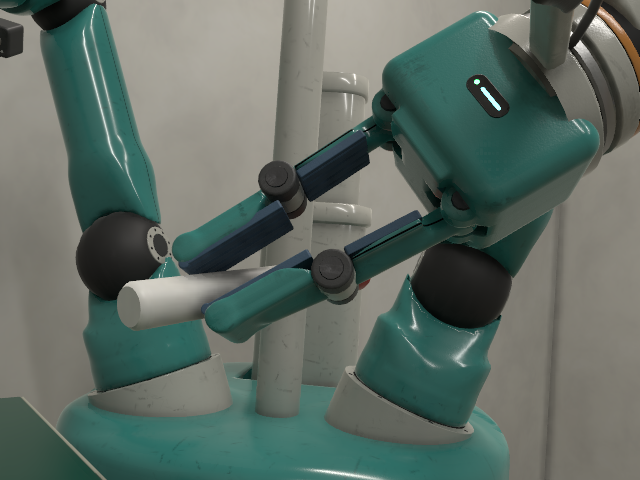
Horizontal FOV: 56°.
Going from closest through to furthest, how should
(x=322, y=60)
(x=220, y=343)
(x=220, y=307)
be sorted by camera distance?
(x=220, y=307) → (x=322, y=60) → (x=220, y=343)

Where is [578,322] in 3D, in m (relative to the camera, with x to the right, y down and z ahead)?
(0.938, 0.299, 2.162)

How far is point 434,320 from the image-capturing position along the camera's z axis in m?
0.64

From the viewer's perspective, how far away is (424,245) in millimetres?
217

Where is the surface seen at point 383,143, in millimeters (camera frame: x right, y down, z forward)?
(25, -39, 238)

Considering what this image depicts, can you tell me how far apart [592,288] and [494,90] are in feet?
7.03

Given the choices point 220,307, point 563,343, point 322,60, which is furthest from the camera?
point 563,343

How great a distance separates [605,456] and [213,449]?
75.86 inches

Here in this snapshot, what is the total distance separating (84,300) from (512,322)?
1.46 meters

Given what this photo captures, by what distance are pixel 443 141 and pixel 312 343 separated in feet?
2.22

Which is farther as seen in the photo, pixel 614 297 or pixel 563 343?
pixel 563 343

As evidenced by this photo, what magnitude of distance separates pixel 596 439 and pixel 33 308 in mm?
1874

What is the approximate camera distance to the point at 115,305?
678mm

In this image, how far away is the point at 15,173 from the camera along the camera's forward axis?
3.591 feet

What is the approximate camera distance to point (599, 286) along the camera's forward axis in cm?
211.1

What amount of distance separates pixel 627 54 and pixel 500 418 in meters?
2.01

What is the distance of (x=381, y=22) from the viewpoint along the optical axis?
1.66 metres

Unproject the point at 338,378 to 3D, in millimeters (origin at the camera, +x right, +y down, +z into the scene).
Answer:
(27, 199, 855)

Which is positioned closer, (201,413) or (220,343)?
(201,413)

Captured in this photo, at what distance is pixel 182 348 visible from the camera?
2.168 ft

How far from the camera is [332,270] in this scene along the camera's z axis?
0.682 feet

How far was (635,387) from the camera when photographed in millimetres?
1992
